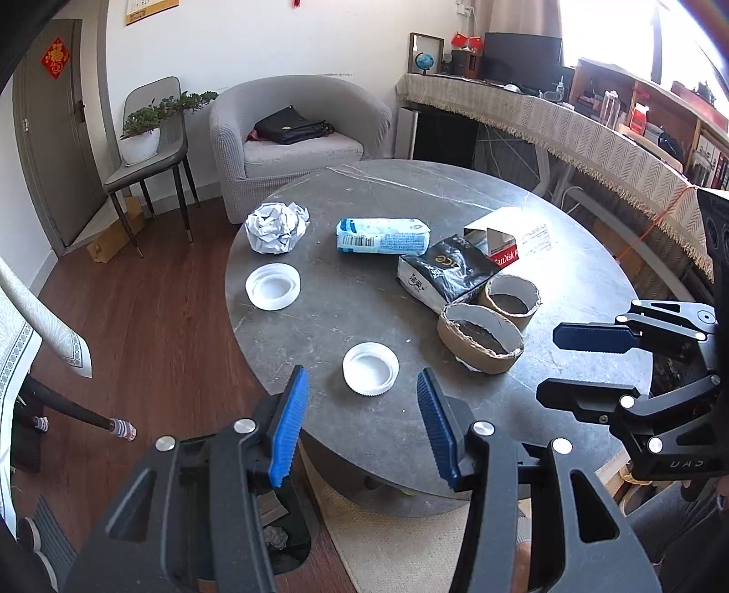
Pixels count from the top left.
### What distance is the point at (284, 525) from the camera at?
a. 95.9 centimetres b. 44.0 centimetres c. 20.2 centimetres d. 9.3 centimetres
b.

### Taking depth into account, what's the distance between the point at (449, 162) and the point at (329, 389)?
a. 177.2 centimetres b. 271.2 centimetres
a.

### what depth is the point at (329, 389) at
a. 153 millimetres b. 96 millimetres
a.

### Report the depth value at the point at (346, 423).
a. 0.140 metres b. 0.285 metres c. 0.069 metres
a.

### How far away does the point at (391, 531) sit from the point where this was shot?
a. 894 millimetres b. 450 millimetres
b.

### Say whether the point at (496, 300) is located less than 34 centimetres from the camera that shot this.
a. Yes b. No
a.

